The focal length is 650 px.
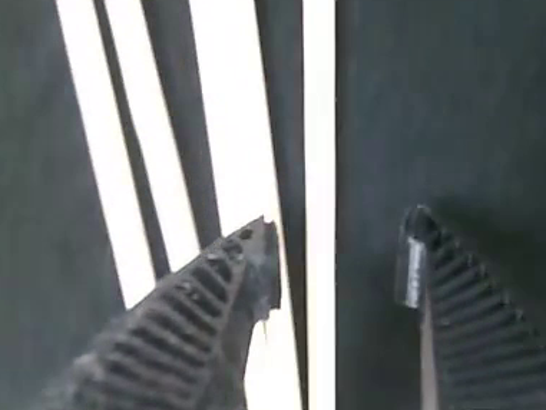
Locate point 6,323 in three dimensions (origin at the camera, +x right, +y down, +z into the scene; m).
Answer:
(-0.053, 0.023, 0.139)

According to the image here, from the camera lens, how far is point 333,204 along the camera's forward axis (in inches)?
5.26

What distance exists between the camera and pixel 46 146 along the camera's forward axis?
0.127 m

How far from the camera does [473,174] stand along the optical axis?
13.2 centimetres

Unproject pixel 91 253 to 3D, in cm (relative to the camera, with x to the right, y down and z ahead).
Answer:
(-3.6, 0.9, 13.5)

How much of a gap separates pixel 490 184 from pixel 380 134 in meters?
0.026

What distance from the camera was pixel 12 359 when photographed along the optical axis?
0.141 metres

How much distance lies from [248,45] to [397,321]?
0.067 metres

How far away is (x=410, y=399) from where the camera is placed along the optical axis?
0.149 metres

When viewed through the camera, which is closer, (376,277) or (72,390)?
(72,390)

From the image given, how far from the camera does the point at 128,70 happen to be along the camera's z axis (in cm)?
12.2

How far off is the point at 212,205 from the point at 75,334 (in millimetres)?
39

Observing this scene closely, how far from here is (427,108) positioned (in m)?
0.128

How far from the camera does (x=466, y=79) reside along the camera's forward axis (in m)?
0.126

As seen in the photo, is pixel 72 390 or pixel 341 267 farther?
pixel 341 267

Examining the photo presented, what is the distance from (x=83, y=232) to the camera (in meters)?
0.133

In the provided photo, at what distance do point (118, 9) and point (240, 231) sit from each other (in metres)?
0.046

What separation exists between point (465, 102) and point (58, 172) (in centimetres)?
8.1

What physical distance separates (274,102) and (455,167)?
0.040 m

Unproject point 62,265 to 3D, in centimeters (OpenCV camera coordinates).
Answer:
(-4.2, 1.2, 13.5)
